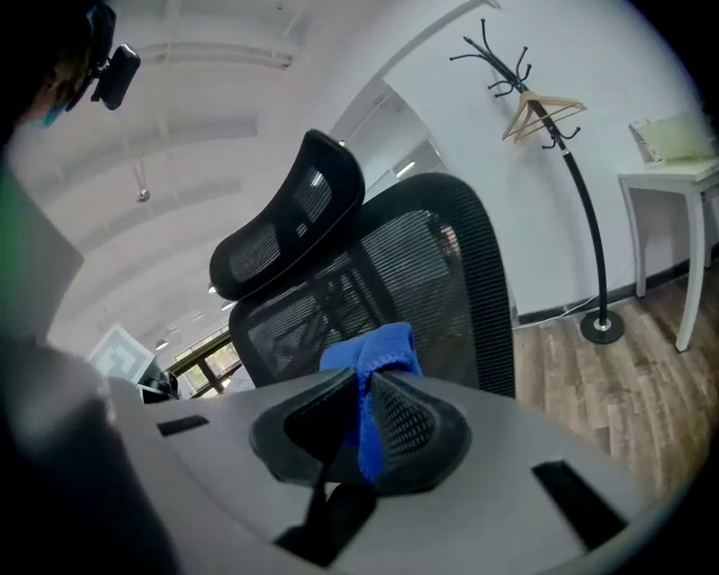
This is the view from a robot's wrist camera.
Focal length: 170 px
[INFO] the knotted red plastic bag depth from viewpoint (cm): can't see any knotted red plastic bag
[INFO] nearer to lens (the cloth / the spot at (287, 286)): cloth
